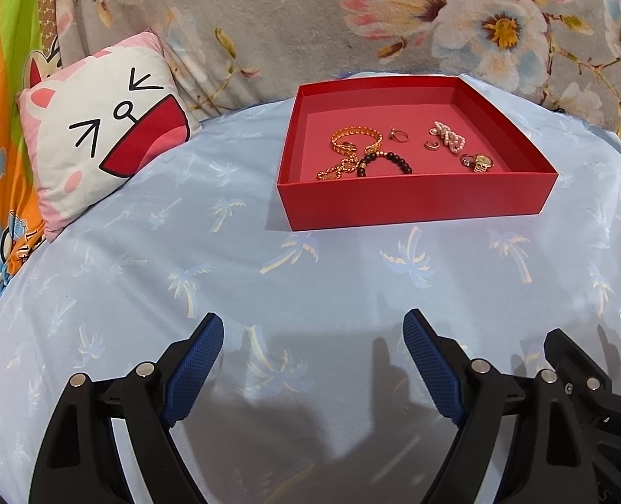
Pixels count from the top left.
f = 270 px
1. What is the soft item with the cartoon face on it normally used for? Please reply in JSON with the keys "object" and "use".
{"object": "cushion", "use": "resting or leaning on, and decoration"}
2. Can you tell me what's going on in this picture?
Black robot gripper fingers reach over a light blue palm-tree-patterned fabric, with a red box of jewelry and a cartoon-face cushion farther back.
3. How far is pixel (207, 153) from where the picture was taken, in centimeters? Return JSON.
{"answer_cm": 33.3}
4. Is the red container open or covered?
Open at the top
5. Assess if the point at (482, 161) is at a larger distance from the camera than the shallow red box at (415, 201). Return JSON.
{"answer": true}
6. Can you measure pixel (190, 120) to the point at (482, 161), in centimeters? Return JSON.
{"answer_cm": 49.0}
